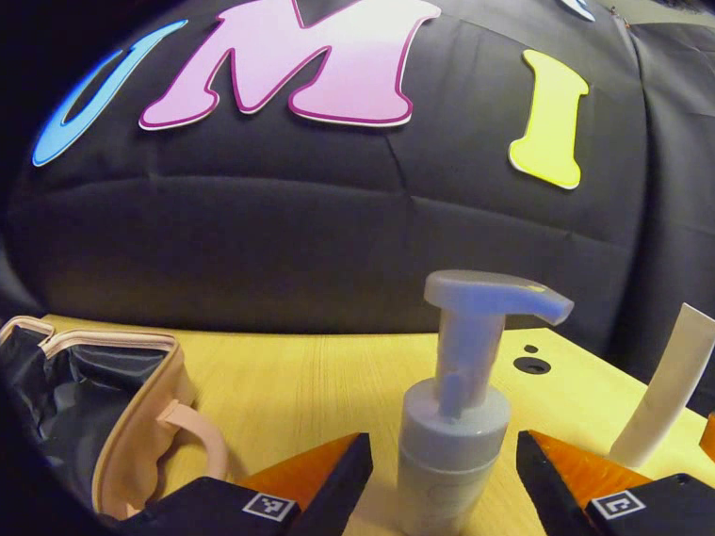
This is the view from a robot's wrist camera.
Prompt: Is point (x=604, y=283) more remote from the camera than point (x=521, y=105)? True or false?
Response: True.

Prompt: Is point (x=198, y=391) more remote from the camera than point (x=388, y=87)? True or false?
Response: False.

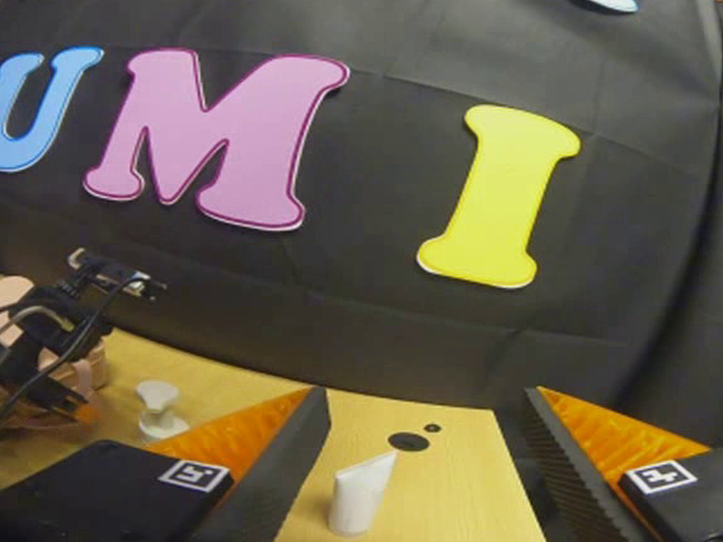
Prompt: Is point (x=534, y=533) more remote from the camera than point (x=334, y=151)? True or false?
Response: False.

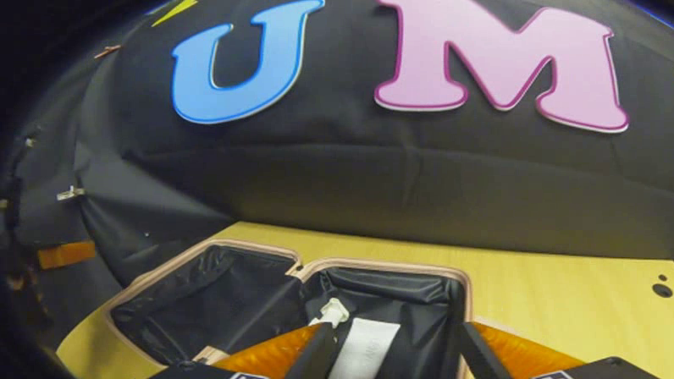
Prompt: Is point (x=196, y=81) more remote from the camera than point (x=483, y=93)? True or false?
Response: True.

